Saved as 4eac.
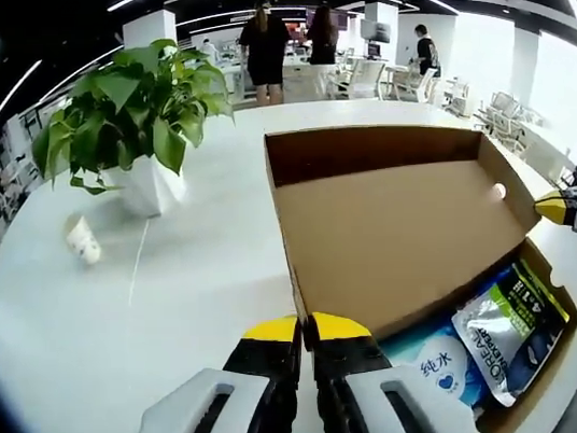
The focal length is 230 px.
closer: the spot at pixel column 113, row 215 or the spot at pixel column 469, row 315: The spot at pixel column 469, row 315
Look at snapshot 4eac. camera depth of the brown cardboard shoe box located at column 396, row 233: 6.9 inches
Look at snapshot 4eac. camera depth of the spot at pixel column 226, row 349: 8.4 inches
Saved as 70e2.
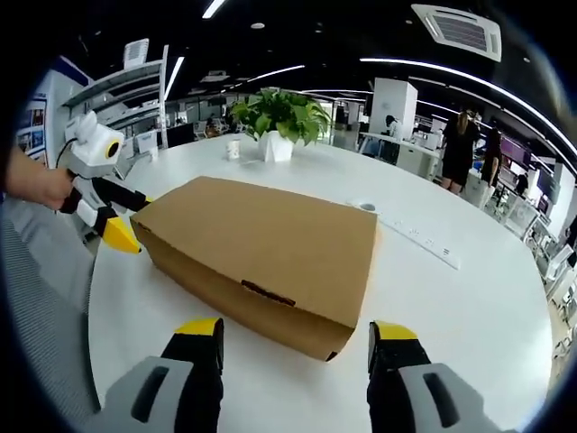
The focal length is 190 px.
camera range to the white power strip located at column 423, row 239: 13.4 inches
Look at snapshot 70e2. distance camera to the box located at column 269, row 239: 6.1 inches
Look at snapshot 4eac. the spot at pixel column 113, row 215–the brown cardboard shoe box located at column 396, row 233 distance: 21.0 inches
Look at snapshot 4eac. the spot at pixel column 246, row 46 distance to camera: 80.4 inches
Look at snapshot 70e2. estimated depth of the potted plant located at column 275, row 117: 22.7 inches
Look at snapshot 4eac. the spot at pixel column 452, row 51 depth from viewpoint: 127.4 inches
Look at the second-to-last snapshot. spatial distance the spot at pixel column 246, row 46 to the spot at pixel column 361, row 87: 54.9 inches
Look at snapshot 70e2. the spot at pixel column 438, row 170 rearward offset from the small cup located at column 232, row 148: 53.2 inches
